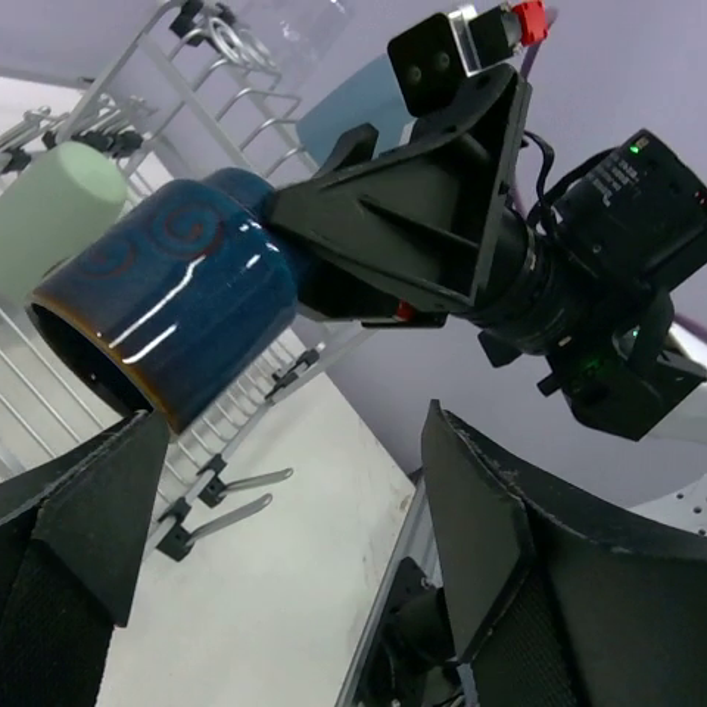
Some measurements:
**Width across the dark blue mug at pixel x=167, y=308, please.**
~5.6 cm

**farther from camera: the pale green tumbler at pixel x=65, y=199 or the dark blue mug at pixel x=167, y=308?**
the pale green tumbler

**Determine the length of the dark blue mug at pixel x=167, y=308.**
~8.2 cm

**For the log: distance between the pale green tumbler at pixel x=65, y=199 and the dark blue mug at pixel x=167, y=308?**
~26.4 cm

